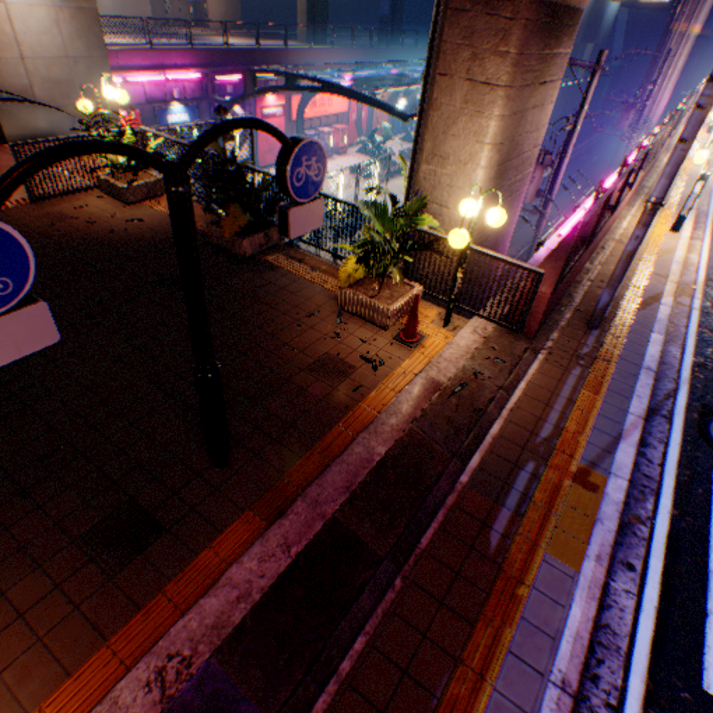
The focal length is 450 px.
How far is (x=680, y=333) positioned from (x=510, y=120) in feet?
18.2

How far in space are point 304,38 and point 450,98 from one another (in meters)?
44.3

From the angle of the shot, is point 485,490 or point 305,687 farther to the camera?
point 485,490

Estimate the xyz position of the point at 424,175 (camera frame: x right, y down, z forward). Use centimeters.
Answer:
(121, -320, 787)

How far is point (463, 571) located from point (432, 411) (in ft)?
6.67

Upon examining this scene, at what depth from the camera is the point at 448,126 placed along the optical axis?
7.22 meters

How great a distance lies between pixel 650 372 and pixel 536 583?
4745 mm

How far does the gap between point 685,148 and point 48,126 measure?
51.2ft

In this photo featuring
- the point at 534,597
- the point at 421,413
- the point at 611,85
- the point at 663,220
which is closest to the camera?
the point at 534,597

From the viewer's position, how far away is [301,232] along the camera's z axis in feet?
14.3

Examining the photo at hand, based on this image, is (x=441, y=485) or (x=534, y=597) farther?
(x=441, y=485)

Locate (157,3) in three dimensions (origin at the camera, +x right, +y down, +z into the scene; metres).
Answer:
(-18.78, -33.43, 42.82)

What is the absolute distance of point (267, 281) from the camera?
8.20 meters

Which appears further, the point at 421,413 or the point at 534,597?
the point at 421,413

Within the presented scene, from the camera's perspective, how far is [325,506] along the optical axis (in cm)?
468

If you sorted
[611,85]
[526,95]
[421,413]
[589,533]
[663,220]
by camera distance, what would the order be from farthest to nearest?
[611,85] → [663,220] → [526,95] → [421,413] → [589,533]

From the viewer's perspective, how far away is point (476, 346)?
7119mm

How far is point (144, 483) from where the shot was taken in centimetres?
480

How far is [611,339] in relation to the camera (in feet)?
26.4

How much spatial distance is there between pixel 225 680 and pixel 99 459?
8.83ft

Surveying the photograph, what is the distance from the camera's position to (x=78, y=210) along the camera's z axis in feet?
32.1

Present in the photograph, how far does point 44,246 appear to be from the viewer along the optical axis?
844 cm

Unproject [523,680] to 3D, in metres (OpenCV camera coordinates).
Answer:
(1.44, 2.78, 3.81)
